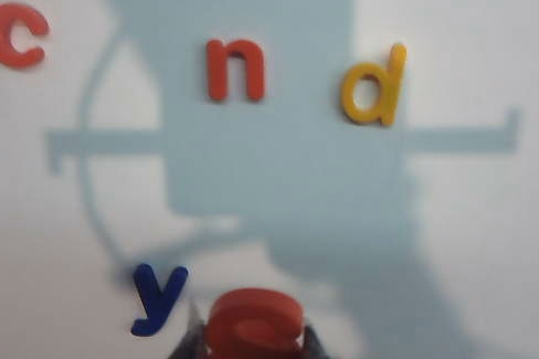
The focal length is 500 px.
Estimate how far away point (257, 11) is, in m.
0.195
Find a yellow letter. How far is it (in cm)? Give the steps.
Location: (388, 78)
Edge pixels: (345, 77), (399, 87)
Size in the image = sqrt((399 - 345)^2 + (87 - 77)^2) = 55 px
True size ≈ 2.2 cm
Distance = focal length * true size / size in the image = 500 * 2.2 / 55 = 20.0 cm
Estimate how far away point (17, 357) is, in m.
0.231
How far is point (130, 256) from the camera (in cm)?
21.9
